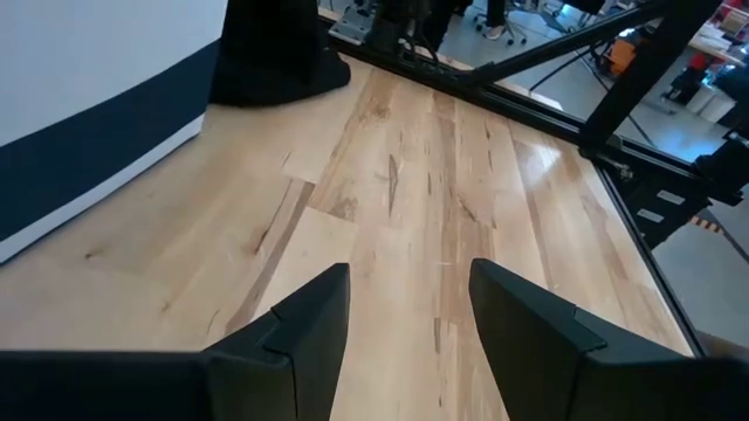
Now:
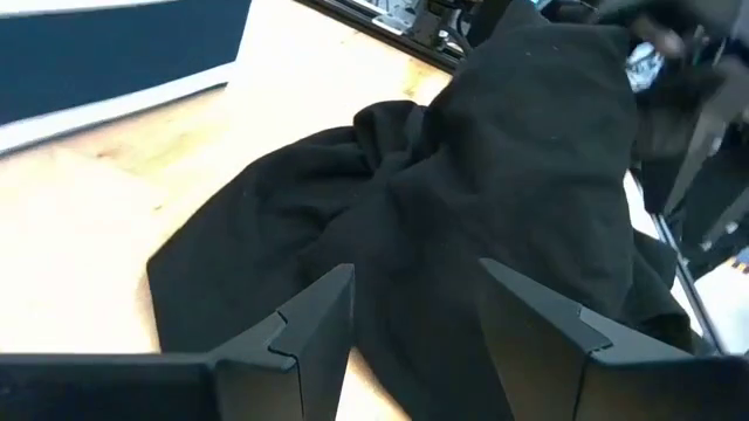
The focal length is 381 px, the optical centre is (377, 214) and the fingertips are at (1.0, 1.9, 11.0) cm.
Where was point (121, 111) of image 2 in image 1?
[101, 196]
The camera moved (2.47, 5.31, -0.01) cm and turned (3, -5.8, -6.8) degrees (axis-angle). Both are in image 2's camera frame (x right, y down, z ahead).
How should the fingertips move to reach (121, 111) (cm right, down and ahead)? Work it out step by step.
Same point in image 1: (101, 196)
Lens distortion: small
Corrected for the turn = (101, 196) rotated by (-3, 5.8, 6.8) degrees = (159, 188)
Shift in y = 188 - 111 = 77 px
Pixels from centre = 188 - 214 = -26 px
Depth = (focal length · move down - pixels from centre · move ahead) / shift = (381 · 5.31 - (-26) · (-0.01)) / 77 = (2023.11 - 0.26) / 77 = 2022.85 / 77 = 26.3 cm
Right of the camera ≈ -18.0 cm
Down from the camera ≈ -7.2 cm
Offset = (right, down, depth) - fingertips = (-18.0, -7.2, 26.3) - (1.0, 1.9, 11.0) = (-19.0, -9.1, 15.3) cm
Between the fingers? no
